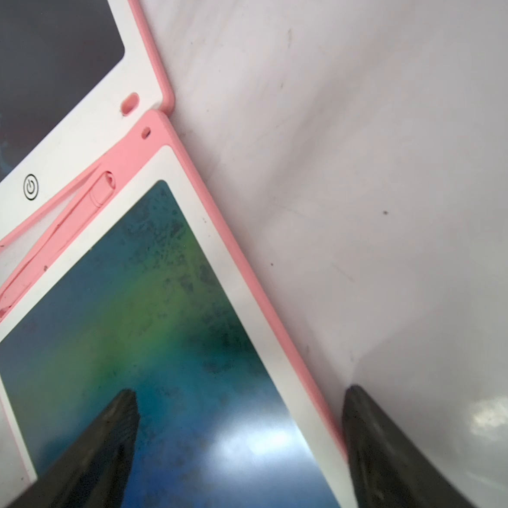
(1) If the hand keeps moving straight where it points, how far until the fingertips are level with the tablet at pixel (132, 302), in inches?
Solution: ~1.7 in
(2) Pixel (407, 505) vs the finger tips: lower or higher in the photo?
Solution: lower
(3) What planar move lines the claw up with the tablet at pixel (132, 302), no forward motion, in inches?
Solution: left: 1.9 in; up: 0.4 in
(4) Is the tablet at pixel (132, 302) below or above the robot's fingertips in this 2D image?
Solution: above
